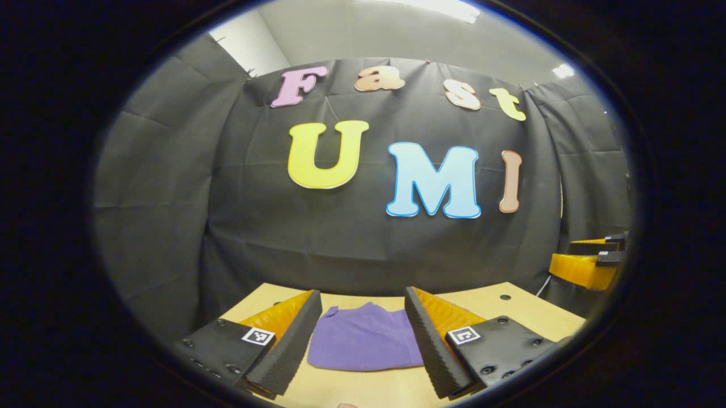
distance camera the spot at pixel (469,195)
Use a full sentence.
The spot at pixel (469,195) lies at roughly 640 mm from the camera.
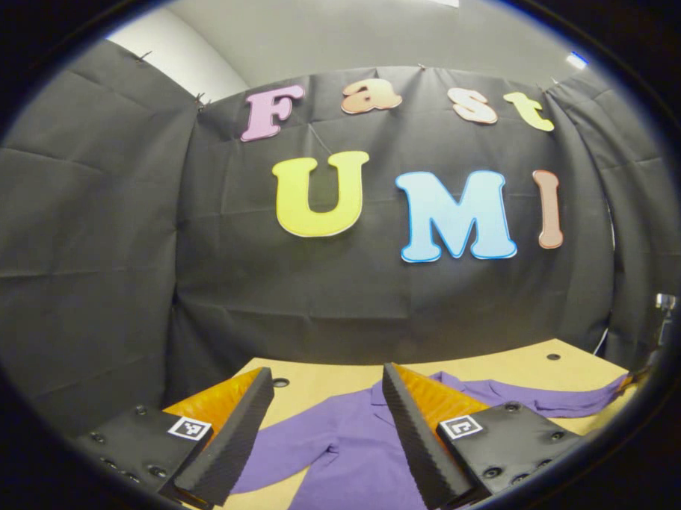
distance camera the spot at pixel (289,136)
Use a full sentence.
The spot at pixel (289,136) lies at roughly 899 mm from the camera.
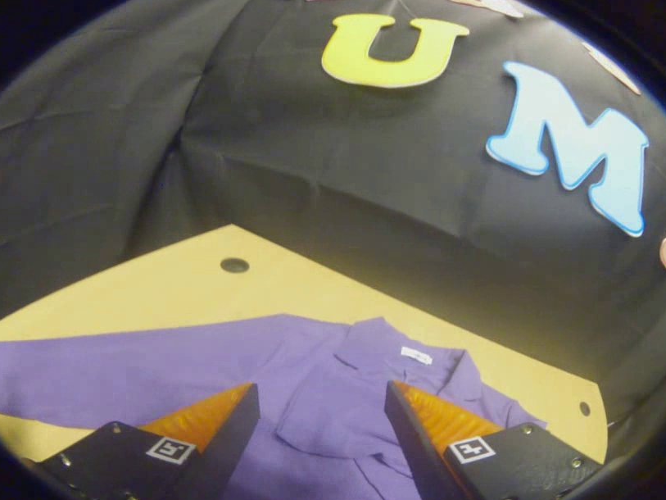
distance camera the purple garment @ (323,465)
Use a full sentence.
The purple garment @ (323,465) lies at roughly 157 mm from the camera.
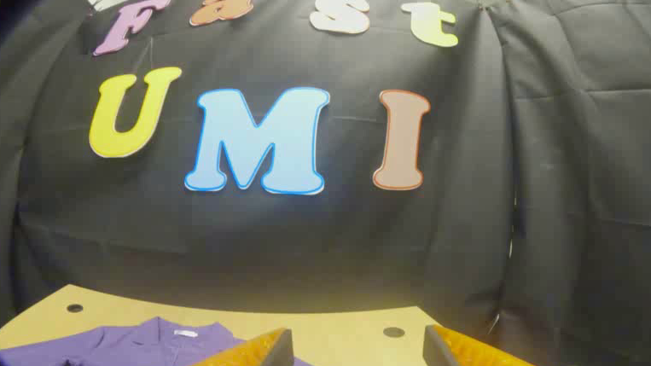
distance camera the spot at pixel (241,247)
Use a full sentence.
The spot at pixel (241,247) lies at roughly 634 mm from the camera.
